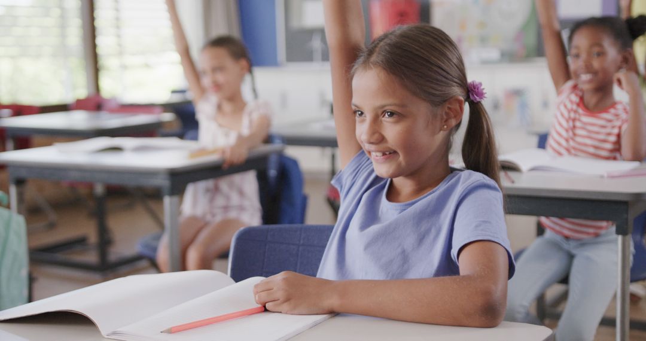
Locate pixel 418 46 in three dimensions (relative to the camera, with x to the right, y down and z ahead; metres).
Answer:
(0.15, -0.20, 1.15)

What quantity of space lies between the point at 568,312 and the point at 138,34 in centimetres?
521

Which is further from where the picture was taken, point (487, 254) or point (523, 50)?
point (523, 50)

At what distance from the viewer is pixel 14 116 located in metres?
4.75

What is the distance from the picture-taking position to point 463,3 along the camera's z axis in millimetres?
5773

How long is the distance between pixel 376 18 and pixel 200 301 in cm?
530

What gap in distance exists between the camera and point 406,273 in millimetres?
1104

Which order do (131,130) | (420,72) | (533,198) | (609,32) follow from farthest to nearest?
1. (131,130)
2. (609,32)
3. (533,198)
4. (420,72)

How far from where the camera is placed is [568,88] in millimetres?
2346

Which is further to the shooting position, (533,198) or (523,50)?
(523,50)

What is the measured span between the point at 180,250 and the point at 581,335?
140cm

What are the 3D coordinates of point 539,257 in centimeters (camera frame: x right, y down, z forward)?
(62, 25, 206)

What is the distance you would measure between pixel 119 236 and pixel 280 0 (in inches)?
114

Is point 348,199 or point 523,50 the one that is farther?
point 523,50

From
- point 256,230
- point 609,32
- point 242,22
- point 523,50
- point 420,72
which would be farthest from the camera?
point 242,22

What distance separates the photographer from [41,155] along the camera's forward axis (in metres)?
2.76

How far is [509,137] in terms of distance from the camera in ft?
18.9

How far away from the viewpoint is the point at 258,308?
966 mm

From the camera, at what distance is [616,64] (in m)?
2.24

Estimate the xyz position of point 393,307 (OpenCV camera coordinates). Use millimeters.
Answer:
(93, 181, 948)

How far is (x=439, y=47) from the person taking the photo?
115cm

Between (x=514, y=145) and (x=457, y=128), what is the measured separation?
4.72 meters

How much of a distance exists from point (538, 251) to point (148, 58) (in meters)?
5.01
